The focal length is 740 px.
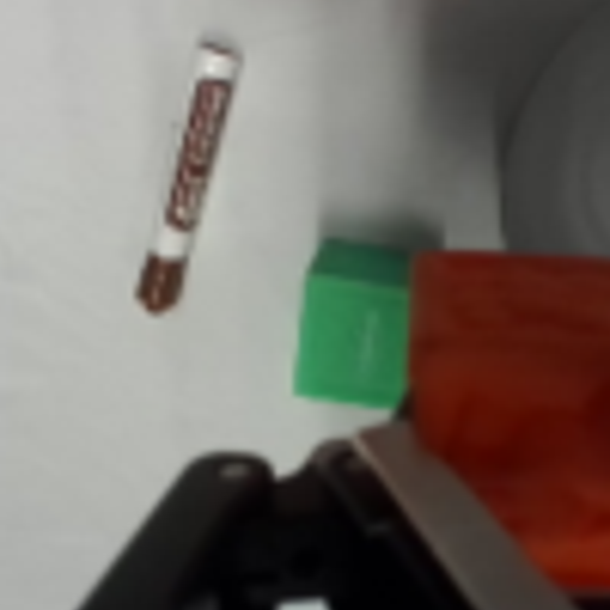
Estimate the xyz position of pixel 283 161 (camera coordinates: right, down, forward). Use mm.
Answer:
(-9, -64, 332)

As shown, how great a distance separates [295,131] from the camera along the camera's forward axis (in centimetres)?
32.6

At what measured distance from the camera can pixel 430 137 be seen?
1.040 ft

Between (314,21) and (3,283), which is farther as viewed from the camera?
(3,283)

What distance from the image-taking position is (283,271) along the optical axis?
35.0 centimetres

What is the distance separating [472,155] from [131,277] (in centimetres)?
17.0

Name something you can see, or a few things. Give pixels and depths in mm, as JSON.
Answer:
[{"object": "small orange-red solid cube", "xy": [570, 417], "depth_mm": 108}]

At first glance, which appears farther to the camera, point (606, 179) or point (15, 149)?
point (15, 149)

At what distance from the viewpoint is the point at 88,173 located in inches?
13.74

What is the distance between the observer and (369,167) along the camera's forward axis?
326mm

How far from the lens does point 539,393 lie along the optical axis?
0.107 metres

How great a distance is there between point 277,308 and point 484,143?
123 millimetres

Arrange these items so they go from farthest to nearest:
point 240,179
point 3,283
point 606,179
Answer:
point 3,283
point 240,179
point 606,179

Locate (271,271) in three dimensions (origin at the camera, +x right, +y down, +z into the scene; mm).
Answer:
(-15, -16, 351)

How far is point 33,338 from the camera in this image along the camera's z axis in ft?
1.256

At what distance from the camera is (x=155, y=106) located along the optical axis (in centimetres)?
33.3

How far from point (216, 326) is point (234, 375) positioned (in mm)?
27

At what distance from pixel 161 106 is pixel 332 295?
0.118 meters
